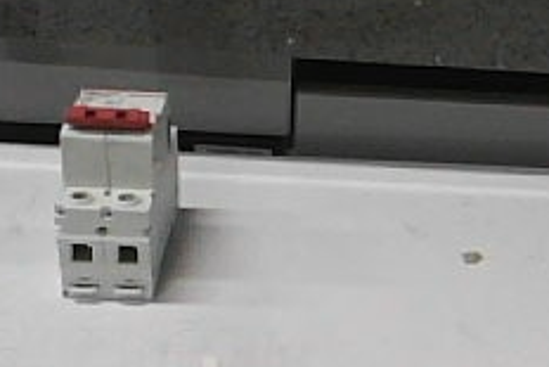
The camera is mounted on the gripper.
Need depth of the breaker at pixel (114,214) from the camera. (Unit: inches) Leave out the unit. 17.5
